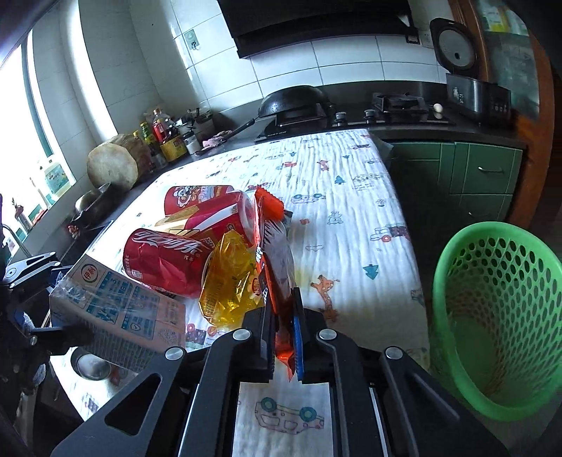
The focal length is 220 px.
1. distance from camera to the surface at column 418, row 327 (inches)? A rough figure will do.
about 6 in
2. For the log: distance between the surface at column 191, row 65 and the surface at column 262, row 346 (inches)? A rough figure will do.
about 55 in
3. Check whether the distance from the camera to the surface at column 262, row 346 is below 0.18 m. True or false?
true
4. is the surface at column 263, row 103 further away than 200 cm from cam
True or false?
false
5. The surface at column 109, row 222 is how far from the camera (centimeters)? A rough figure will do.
about 62 cm
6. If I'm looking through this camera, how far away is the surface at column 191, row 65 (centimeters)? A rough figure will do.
about 86 cm
